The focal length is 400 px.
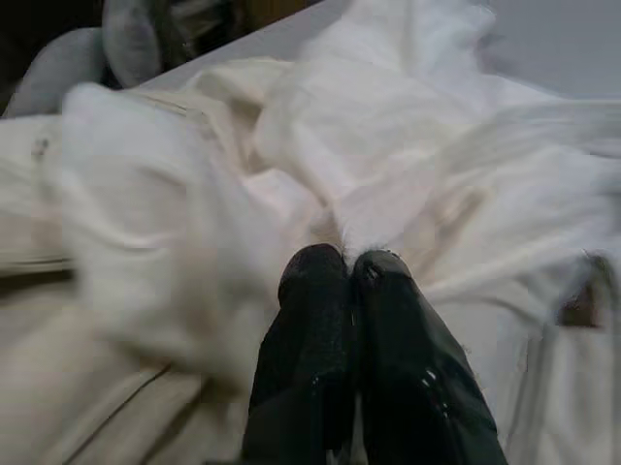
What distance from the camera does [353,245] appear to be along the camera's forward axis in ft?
0.350

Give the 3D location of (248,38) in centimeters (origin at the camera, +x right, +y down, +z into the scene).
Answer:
(-7.8, -23.7, 47.5)

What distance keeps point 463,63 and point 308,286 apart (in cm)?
26.0

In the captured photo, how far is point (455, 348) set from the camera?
0.066 m

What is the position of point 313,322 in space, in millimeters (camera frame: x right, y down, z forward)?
(0, 15, 66)

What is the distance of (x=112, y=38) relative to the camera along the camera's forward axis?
97.8 cm

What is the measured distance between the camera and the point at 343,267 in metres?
0.089

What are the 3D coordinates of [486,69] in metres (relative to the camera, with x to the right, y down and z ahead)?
(0.142, -0.136, 0.324)

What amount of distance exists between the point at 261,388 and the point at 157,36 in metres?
1.122

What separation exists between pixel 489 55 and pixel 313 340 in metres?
0.354

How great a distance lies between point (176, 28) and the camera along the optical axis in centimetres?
100.2

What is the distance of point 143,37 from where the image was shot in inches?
38.15

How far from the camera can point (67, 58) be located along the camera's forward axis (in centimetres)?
97.2

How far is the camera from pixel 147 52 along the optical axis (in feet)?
3.239

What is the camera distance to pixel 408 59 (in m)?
0.257
